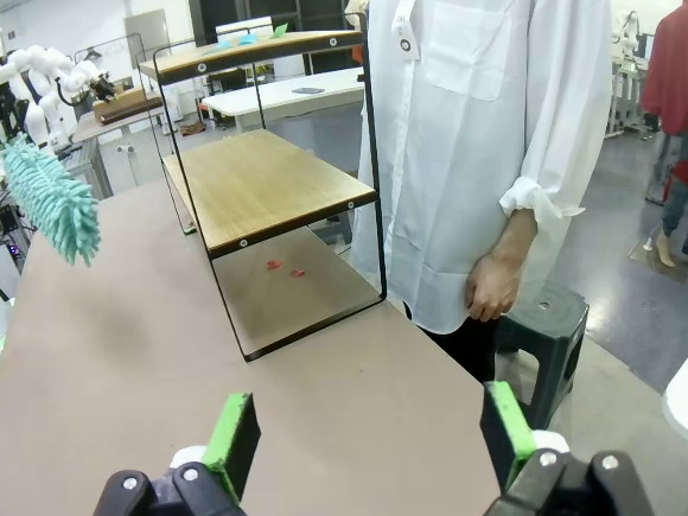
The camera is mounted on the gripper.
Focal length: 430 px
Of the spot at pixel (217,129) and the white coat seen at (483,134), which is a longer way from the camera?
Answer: spot at pixel (217,129)
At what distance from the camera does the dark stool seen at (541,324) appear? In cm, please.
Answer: 105.0
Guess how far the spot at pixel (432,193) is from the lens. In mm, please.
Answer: 600
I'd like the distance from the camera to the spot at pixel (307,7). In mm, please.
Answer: 6447
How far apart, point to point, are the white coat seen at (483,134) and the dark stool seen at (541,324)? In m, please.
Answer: 0.720
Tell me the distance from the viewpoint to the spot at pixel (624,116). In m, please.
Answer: 3.363
